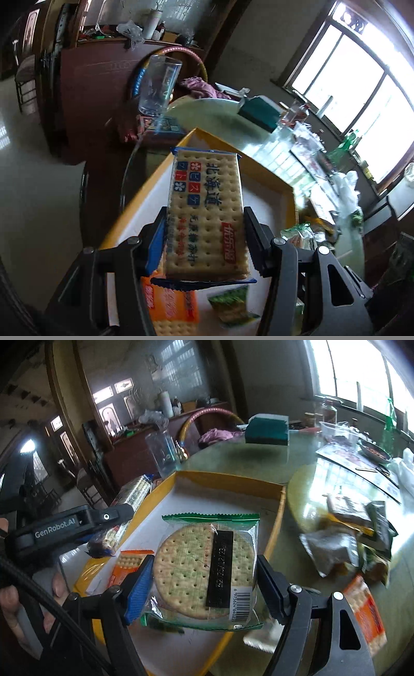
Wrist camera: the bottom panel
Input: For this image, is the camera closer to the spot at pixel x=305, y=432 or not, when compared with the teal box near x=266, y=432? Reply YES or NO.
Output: NO
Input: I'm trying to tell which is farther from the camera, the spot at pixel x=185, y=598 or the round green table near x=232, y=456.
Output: round green table near x=232, y=456
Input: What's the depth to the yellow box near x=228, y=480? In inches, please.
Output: 10.8
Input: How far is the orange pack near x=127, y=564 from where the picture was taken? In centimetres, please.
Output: 20.3
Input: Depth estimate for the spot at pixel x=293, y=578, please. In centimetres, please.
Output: 18.6
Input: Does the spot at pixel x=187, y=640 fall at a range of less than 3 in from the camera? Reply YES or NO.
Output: NO
